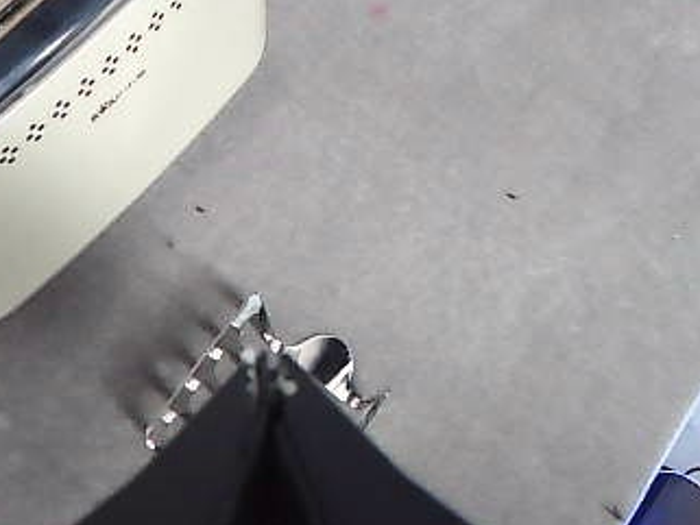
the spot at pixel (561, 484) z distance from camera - 48.7 cm.
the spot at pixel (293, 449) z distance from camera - 10.3 cm.
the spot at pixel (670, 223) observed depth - 53.6 cm.
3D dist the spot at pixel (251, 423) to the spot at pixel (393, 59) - 46.9 cm.
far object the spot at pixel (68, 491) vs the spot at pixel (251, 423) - The spot at pixel (68, 491).
